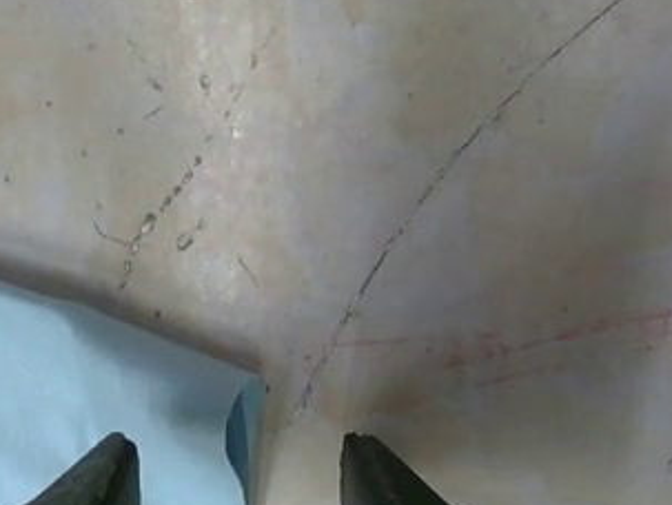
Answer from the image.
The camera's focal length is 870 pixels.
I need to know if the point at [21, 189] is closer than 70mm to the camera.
No
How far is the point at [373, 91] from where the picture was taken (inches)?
It's roughly 5.2in from the lens.
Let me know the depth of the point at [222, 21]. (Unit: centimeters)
The depth is 13.7cm.
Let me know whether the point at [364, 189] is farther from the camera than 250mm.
No
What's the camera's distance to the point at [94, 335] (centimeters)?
Estimated at 16.0cm.
